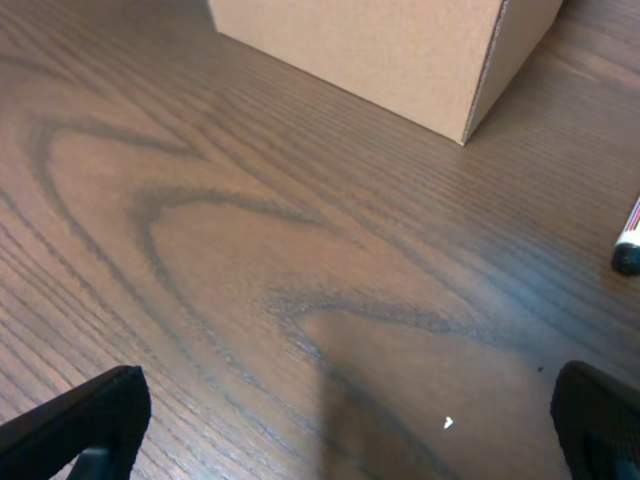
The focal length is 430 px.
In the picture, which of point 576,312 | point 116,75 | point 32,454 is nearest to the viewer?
point 32,454

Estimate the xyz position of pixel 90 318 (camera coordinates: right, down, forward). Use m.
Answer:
(-0.106, 0.036, 0.206)

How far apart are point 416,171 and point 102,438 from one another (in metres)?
0.191

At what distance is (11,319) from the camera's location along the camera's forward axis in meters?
0.209

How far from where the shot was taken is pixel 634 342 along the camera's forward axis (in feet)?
0.585

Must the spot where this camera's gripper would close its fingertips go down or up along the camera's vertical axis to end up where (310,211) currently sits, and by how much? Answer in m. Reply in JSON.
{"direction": "up", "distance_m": 0.049}

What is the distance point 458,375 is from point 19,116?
29.4cm

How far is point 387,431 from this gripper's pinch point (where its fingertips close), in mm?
90

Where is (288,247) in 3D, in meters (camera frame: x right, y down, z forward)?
(-0.015, 0.004, 0.216)

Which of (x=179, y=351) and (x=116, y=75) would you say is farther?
(x=116, y=75)

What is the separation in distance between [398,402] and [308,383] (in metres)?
0.038

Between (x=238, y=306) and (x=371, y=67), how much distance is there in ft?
0.478

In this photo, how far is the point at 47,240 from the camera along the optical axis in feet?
0.752

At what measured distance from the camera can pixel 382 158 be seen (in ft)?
0.781

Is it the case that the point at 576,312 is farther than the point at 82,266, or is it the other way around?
the point at 82,266

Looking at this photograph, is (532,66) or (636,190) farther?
(532,66)

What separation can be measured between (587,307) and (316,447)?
0.437ft

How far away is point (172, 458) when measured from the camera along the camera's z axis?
0.174 m

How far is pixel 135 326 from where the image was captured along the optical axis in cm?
20.2

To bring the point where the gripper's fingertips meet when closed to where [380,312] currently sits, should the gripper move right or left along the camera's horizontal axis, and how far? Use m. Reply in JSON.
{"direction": "right", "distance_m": 0.022}

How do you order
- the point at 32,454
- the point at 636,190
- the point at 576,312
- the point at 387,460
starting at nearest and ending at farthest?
the point at 32,454
the point at 387,460
the point at 576,312
the point at 636,190

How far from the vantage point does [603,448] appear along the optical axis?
0.074 meters

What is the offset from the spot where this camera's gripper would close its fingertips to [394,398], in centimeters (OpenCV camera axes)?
(2.5, 3.1, 8.2)

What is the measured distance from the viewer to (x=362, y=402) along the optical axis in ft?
0.582

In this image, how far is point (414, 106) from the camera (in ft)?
0.780

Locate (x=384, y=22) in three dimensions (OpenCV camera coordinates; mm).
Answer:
(31, -105, 205)

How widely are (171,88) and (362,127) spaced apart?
0.413 ft
